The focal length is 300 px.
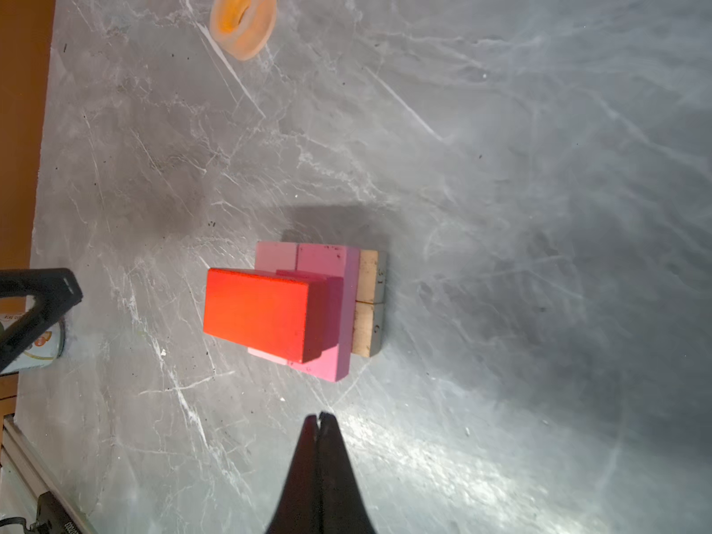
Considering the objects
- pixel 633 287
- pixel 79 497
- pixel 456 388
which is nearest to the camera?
pixel 633 287

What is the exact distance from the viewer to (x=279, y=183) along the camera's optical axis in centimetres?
19.7

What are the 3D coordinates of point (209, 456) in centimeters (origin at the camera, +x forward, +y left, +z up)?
(21.8, 11.2, -13.4)

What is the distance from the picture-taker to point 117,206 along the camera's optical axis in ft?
0.975

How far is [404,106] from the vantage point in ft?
0.531

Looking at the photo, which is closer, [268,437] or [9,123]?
[268,437]

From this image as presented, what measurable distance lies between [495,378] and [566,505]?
4.7cm

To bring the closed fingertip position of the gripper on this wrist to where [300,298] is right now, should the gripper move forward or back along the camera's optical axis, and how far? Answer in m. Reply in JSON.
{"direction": "forward", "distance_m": 0.019}

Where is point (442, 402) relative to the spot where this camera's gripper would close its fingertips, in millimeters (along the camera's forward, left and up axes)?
(54, -52, -12)

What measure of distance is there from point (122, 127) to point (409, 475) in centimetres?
40.0

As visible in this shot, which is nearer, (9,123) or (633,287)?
(633,287)

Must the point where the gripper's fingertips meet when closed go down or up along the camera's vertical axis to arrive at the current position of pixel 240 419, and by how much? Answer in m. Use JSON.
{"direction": "down", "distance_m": 0.053}

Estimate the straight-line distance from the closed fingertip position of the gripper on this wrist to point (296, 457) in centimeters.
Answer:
2.1

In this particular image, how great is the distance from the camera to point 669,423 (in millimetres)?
118

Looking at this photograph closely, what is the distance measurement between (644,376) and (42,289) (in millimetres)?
240

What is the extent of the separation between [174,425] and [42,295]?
0.547 feet

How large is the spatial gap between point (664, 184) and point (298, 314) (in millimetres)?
138

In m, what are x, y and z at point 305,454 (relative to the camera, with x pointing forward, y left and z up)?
(0.075, 0.013, -0.044)

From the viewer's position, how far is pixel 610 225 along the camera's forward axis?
0.125m

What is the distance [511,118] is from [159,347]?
29.9 centimetres

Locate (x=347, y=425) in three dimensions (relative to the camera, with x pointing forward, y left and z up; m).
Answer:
(0.169, 0.006, -0.082)

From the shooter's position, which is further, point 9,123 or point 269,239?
point 9,123

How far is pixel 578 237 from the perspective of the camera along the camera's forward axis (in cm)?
12.9

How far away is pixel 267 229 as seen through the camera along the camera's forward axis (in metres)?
0.200

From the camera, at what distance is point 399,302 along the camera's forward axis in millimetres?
159

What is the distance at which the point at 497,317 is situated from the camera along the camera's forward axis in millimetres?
140

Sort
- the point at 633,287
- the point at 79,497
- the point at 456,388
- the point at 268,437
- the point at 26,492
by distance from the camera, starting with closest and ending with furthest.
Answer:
1. the point at 633,287
2. the point at 456,388
3. the point at 268,437
4. the point at 79,497
5. the point at 26,492
